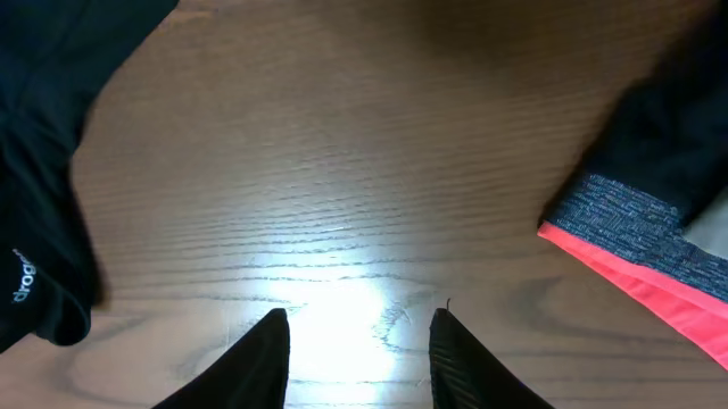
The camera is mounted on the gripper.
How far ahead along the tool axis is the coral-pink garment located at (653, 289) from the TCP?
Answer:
4.3 inches.
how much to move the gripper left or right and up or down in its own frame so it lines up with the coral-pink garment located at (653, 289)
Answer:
Right 6.9 inches / down 2.7 inches.
